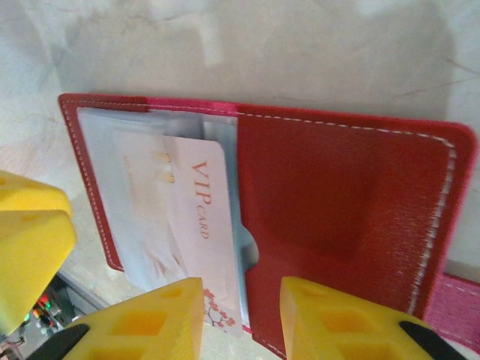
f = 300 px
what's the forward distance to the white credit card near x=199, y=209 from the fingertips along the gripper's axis Approximately 2.0 centimetres.
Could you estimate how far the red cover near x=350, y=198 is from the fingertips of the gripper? Approximately 4.4 centimetres.
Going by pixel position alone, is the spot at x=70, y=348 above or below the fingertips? Below.
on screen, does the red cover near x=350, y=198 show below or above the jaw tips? Above.
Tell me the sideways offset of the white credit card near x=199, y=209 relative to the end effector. Left: 1.5 centimetres.
